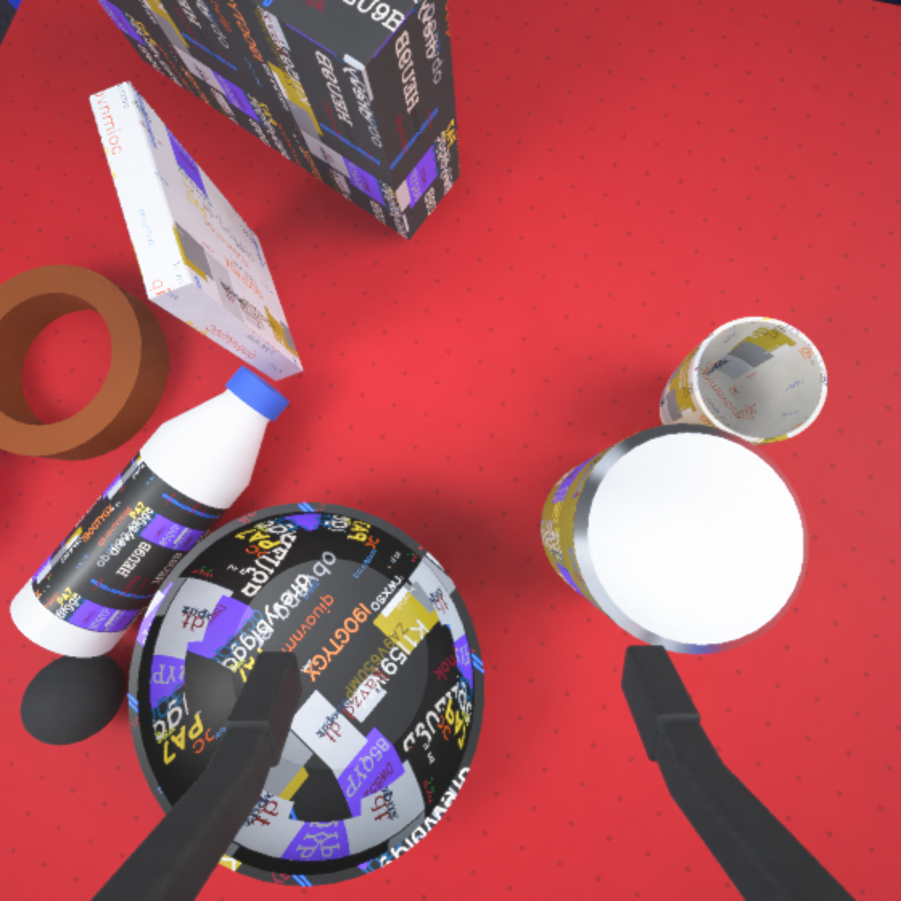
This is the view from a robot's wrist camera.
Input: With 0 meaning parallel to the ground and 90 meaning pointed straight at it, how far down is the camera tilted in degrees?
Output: About 81°.
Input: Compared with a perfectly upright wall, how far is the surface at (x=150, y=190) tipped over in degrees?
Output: About 89°.
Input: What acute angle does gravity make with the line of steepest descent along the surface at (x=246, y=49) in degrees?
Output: About 0°.
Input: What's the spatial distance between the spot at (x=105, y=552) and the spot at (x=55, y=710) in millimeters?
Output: About 78mm.
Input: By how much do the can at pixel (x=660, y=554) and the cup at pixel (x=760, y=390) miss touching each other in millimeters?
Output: About 16mm.
